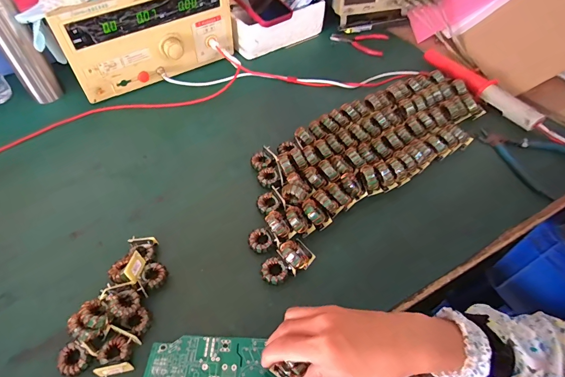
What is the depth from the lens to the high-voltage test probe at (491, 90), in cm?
59.0
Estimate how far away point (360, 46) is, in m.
0.712
